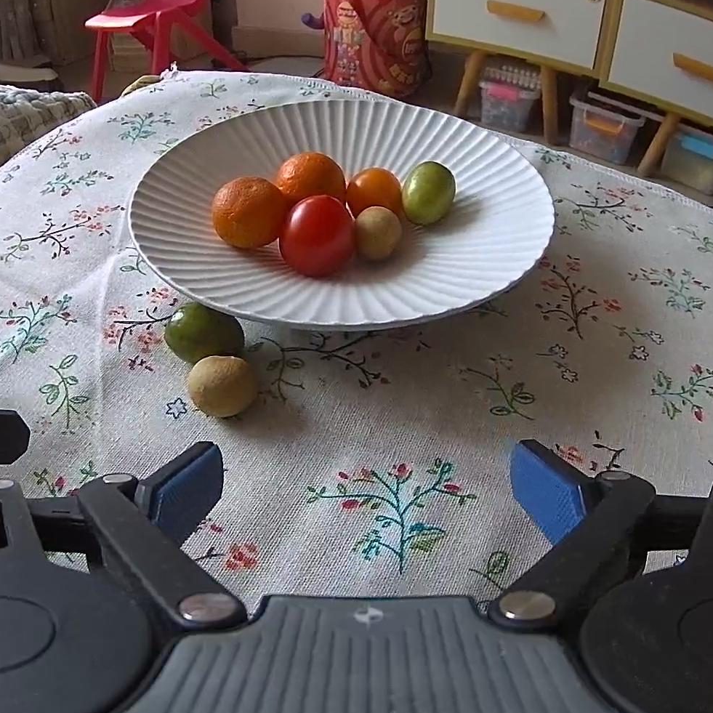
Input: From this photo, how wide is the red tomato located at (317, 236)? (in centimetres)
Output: 3.4 centimetres.
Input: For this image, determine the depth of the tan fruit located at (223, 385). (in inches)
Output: 7.6 inches.
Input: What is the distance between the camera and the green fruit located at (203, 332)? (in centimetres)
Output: 20.8 centimetres.
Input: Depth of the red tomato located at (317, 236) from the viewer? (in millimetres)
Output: 236 millimetres.
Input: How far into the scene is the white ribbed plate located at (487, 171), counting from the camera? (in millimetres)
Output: 286 millimetres.
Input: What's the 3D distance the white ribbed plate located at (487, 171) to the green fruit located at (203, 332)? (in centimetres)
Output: 17.6 centimetres.
